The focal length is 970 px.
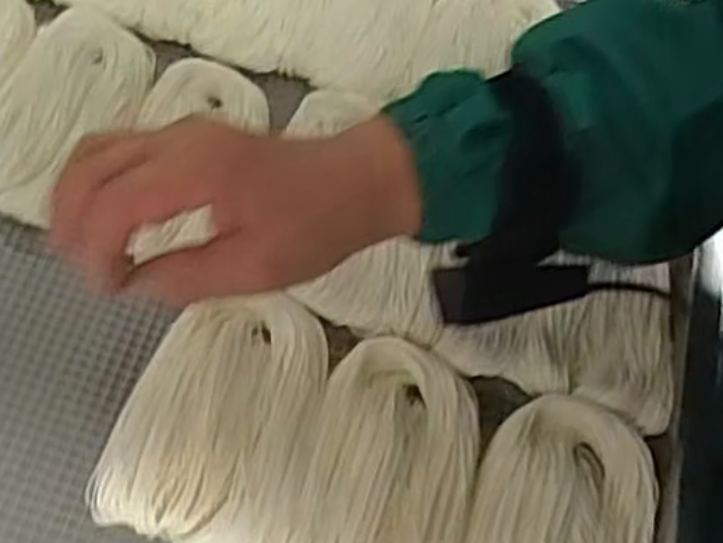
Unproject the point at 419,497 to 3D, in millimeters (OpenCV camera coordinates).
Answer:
(27, 108, 465)

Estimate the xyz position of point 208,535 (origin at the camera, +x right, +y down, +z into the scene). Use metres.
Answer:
(-0.070, 0.120, 0.436)

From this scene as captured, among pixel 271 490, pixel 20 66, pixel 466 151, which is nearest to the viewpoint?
pixel 466 151

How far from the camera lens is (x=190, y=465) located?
450 mm

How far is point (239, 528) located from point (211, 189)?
0.541 ft

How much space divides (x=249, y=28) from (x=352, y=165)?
238 mm

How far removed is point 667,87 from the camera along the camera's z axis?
1.329ft

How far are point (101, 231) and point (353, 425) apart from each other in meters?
0.172

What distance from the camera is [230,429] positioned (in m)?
0.465

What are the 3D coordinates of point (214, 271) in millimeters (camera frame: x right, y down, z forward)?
(-60, 0, 386)

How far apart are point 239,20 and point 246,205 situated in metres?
0.261

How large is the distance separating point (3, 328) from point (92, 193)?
0.144 metres

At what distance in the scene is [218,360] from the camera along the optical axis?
481 mm

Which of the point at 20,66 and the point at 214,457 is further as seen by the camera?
the point at 20,66

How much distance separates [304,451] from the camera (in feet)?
1.531

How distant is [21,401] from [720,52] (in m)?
0.353

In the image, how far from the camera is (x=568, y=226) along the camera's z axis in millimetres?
447

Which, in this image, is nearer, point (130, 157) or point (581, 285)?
point (130, 157)

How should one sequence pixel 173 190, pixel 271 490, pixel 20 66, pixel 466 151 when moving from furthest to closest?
1. pixel 20 66
2. pixel 271 490
3. pixel 466 151
4. pixel 173 190

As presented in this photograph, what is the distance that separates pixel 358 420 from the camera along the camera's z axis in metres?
0.479

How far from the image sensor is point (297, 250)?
0.393 metres

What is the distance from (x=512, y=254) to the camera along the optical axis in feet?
1.479
